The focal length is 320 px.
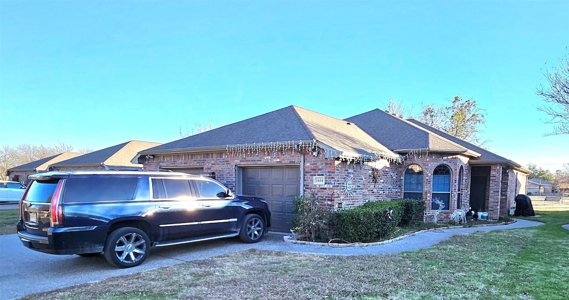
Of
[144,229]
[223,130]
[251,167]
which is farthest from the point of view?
[223,130]

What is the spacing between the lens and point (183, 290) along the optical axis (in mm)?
4344

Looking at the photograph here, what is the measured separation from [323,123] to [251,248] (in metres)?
5.78

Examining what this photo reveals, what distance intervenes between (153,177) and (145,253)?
55.8 inches

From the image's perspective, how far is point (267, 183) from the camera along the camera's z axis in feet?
31.1

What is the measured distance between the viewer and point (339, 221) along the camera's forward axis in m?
7.75

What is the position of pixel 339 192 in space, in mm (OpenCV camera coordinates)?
(1440, 1114, 8430)

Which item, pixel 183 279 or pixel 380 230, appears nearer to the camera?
pixel 183 279

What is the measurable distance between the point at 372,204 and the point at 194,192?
5023 millimetres

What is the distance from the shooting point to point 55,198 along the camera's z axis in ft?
16.6

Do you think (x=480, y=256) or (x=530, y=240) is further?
(x=530, y=240)

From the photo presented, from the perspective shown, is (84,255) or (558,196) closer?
(84,255)

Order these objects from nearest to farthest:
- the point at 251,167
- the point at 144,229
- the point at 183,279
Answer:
the point at 183,279 → the point at 144,229 → the point at 251,167

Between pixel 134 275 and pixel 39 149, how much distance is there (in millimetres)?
51006

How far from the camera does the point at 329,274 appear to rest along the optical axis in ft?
16.6

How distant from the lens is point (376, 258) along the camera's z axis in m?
6.24

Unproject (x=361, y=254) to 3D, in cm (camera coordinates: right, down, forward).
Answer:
(159, 216, 670)

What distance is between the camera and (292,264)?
574cm

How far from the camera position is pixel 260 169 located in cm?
959

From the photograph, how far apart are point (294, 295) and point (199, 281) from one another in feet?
4.94

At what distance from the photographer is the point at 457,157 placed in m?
11.8

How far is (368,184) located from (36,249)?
26.5ft

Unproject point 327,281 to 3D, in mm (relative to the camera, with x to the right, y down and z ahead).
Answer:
(623, 1904, 4680)
